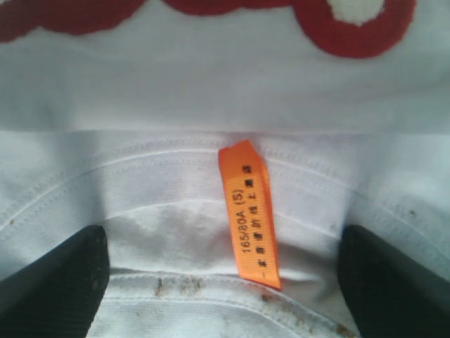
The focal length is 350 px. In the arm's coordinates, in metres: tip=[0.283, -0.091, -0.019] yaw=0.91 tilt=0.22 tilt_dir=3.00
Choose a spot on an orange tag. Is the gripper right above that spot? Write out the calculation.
Orange tag: pixel (249, 212)
Spot straight below the gripper: (222, 247)
Gap right in the image ≈ 0.009 m
Gap up in the image ≈ 0.017 m
Image right, in the arm's axes = (cos(yaw), sin(yaw)) = (cos(0.91), sin(0.91)) = (0.614, 0.790)
Image up, in the arm's axes = (-sin(yaw), cos(yaw)) = (-0.790, 0.614)
Move = gap right · image right + gap up · image up = 0.009 · (0.614, 0.790) + 0.017 · (-0.790, 0.614) = (-0.008, 0.018) m
New position = tip + move = (0.283, -0.091) + (-0.008, 0.018) = (0.275, -0.073) m
Length of the move = √((-0.008)² + 0.018²) = 0.01970 m
Lined up (within 0.02 m)? 0.01970 < 0.02, so yes
